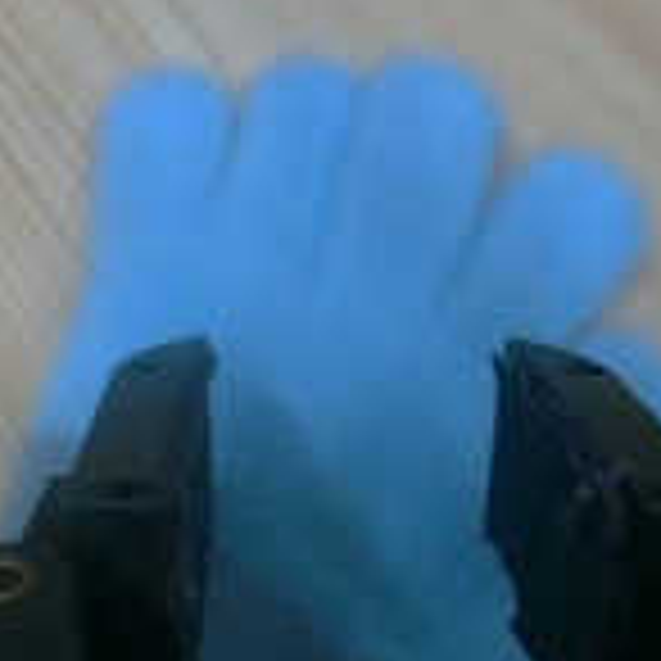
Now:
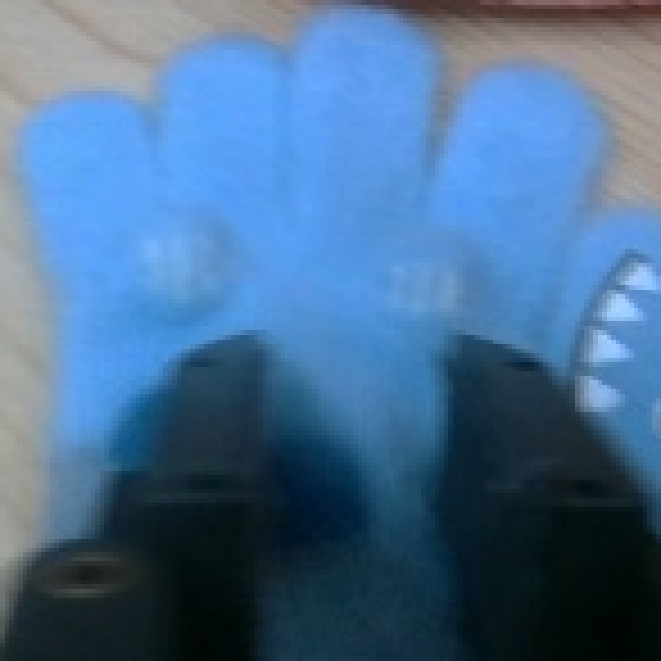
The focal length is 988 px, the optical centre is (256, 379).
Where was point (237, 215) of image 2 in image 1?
moved
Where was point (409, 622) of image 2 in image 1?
moved
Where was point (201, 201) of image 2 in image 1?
moved
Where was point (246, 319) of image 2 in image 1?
moved
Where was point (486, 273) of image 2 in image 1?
moved
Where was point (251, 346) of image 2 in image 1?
moved
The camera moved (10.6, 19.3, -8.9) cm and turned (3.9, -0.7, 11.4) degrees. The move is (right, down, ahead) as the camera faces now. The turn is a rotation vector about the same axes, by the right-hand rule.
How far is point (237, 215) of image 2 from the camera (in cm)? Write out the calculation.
In image 1: it moved, so can't triangulate
Depth by eye ≈ 10.9 cm
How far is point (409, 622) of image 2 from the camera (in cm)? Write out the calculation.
In image 1: it moved, so can't triangulate
Depth by eye ≈ 8.7 cm
